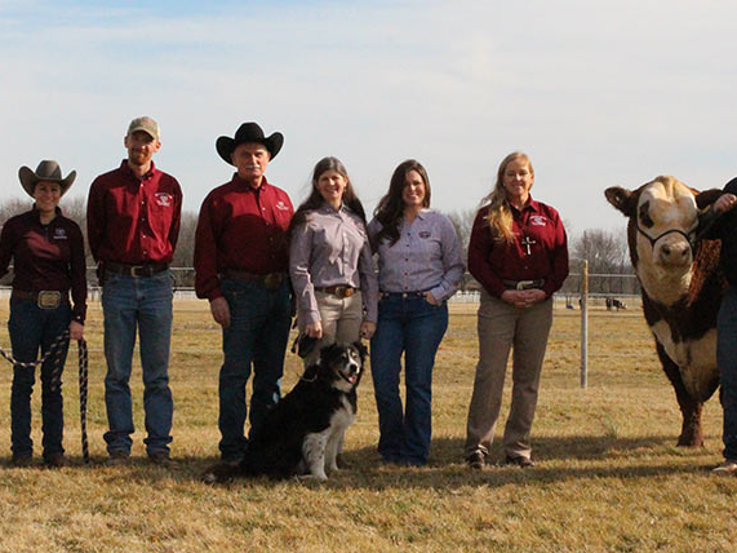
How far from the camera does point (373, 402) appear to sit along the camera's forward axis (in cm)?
1194

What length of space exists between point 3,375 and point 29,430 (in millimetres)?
11150

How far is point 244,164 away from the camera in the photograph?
22.0ft

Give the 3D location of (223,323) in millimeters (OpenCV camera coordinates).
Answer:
(-1069, 348, 6545)

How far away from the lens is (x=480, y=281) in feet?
22.2

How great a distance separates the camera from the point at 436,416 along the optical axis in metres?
11.1

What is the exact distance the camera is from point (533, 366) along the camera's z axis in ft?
22.7

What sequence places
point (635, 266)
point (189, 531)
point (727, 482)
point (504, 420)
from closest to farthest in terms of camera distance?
point (189, 531), point (727, 482), point (635, 266), point (504, 420)

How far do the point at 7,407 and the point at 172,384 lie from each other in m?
3.10

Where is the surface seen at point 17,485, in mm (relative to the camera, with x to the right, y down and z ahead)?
(-2420, 1437, 6097)

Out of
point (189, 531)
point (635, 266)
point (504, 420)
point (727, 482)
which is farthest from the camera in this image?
point (504, 420)

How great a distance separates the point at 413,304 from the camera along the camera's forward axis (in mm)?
6881

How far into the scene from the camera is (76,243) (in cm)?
682

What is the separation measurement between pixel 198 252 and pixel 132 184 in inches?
29.4

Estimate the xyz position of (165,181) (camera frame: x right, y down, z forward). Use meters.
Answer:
(-1.56, -0.73, 6.82)

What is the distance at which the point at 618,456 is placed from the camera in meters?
7.42

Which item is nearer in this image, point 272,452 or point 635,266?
point 272,452

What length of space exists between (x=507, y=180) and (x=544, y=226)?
45cm

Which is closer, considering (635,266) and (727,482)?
(727,482)

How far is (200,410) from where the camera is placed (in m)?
11.7

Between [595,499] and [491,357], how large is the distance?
144 centimetres

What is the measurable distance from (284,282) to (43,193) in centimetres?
193

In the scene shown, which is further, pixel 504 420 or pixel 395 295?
pixel 504 420
